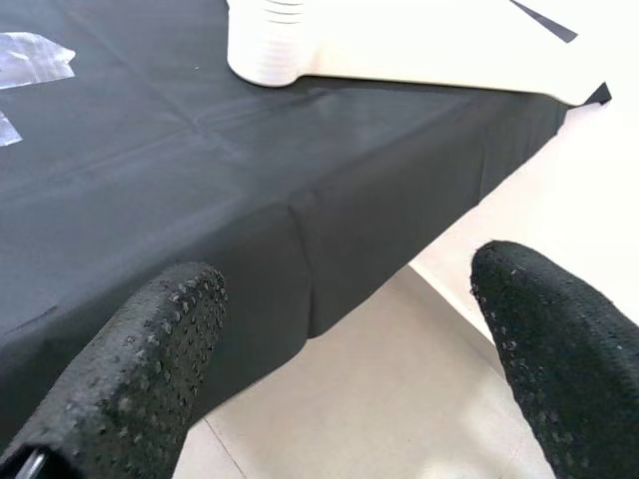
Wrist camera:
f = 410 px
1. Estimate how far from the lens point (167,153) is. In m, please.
The camera is 0.208 metres from point (167,153).
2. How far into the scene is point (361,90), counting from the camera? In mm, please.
Roughly 313 millimetres from the viewpoint.
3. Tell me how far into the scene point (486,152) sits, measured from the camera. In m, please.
0.375 metres from the camera.
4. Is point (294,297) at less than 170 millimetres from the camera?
nope
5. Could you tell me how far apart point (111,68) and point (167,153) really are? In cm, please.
~8.6 centimetres
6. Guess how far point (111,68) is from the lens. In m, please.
Its depth is about 0.245 metres.
